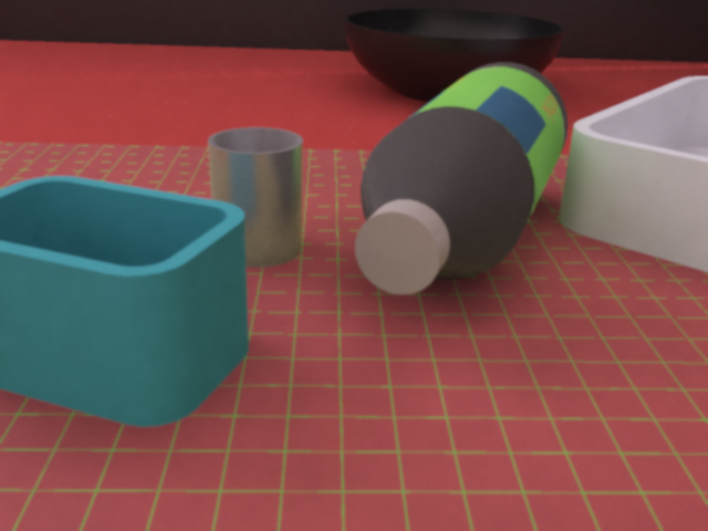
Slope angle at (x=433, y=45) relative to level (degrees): 86
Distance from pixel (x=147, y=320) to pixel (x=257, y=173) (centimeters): 11
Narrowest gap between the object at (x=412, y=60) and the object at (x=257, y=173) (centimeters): 25
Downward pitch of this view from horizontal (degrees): 26
